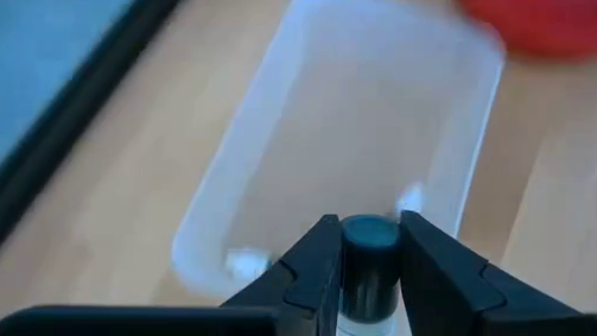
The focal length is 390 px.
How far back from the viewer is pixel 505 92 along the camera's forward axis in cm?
28.1

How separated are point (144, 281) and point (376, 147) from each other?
0.174m

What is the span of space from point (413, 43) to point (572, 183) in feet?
0.507

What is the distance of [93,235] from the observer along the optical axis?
251 mm

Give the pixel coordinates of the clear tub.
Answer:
(294, 154)

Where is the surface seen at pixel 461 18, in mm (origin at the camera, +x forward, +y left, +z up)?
(299, -131, 121)

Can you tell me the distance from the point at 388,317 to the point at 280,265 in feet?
0.133

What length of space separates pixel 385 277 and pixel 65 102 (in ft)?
0.838

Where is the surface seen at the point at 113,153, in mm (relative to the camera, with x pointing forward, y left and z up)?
(267, 125, 10)

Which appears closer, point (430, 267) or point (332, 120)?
point (430, 267)

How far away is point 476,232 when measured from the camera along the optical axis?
0.251m

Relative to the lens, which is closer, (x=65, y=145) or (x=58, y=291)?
(x=58, y=291)

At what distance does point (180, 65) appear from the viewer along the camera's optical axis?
0.287 meters

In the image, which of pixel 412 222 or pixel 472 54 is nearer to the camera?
pixel 412 222

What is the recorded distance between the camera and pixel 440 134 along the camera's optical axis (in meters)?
0.271

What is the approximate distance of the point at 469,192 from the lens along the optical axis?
25.9cm

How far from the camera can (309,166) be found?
0.264m

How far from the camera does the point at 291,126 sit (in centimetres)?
27.2
